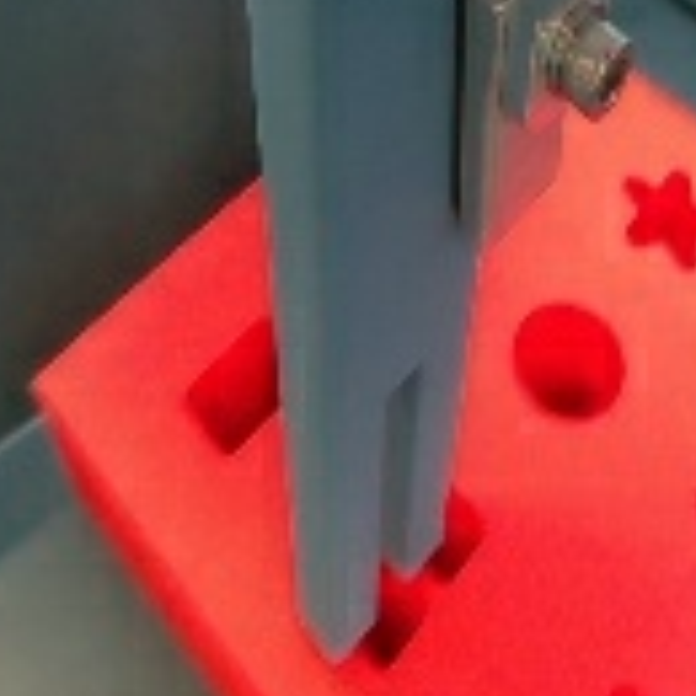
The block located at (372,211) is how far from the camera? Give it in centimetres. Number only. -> 13.2
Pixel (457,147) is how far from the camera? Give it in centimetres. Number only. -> 13.8
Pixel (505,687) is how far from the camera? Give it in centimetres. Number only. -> 21.5
